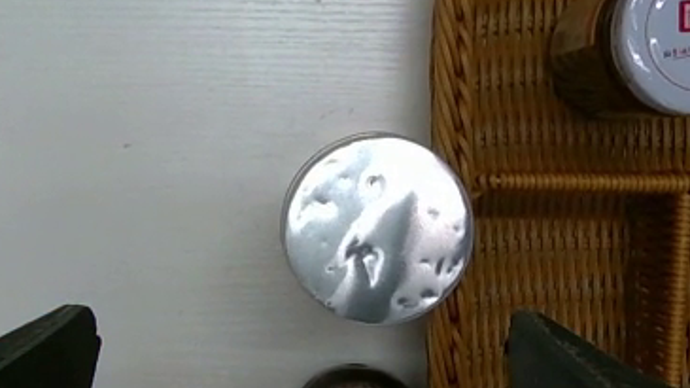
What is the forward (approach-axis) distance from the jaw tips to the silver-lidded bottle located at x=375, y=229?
approx. 0.060 m
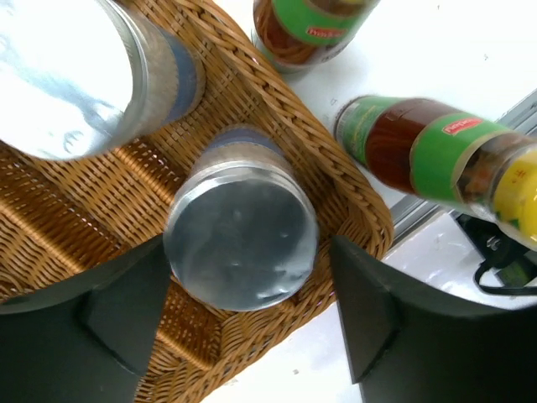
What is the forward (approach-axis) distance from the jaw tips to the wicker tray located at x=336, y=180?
approx. 0.074 m
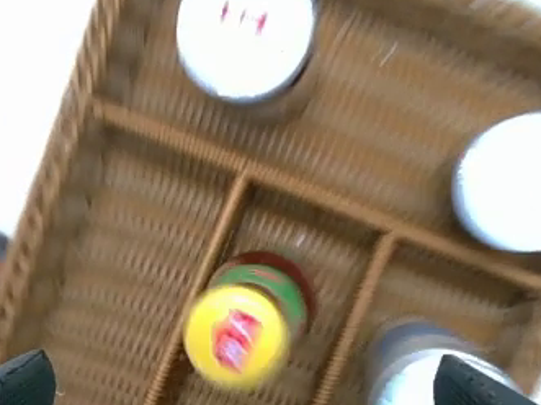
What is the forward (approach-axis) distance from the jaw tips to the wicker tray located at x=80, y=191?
approx. 0.206 m
